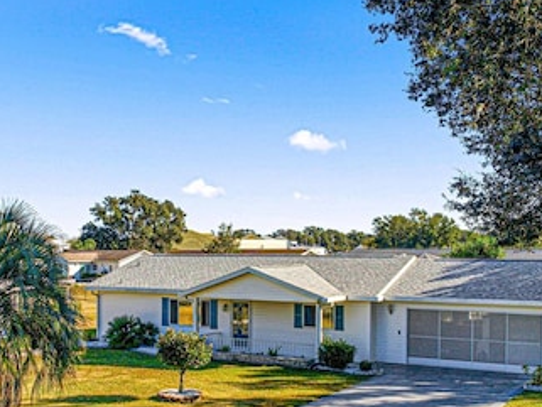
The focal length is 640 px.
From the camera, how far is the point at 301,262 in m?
29.0

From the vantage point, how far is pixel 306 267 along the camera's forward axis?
27.6 metres

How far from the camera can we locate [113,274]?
30476 millimetres

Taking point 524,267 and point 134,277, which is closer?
point 524,267

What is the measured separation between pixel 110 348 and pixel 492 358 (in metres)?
15.4

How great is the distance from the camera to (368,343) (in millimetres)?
23825

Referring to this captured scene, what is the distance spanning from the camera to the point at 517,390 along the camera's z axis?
18745 millimetres

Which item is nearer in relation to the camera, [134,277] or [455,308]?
[455,308]

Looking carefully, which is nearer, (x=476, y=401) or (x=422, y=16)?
(x=422, y=16)

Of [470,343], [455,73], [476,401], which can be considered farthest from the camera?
[470,343]

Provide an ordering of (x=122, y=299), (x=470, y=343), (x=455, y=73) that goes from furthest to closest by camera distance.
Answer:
1. (x=122, y=299)
2. (x=470, y=343)
3. (x=455, y=73)

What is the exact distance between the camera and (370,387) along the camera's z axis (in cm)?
1929

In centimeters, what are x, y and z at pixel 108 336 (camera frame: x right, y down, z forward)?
(-722, 595, 2782)

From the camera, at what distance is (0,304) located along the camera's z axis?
10.9 m

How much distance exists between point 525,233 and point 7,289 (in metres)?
10.3

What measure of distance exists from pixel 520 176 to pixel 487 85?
1.56 meters

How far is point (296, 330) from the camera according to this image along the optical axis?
24.8 m

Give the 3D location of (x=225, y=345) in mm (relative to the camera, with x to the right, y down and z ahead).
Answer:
(-1868, 5817, 25783)

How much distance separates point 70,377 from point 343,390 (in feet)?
31.8

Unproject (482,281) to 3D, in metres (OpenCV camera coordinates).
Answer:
(7.73, 2.93, 24.14)

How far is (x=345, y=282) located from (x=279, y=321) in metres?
3.01

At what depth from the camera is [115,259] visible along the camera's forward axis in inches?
2615

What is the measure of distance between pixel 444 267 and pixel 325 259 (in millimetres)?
5647
